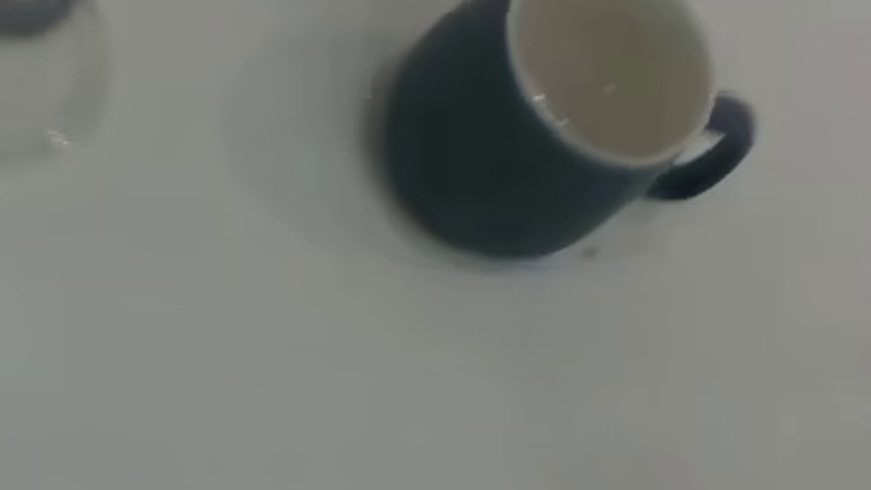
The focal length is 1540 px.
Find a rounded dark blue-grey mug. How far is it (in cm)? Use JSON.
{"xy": [554, 99], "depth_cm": 49.7}
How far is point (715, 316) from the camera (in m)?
0.61
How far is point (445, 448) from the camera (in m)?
0.55
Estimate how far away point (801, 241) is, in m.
0.64
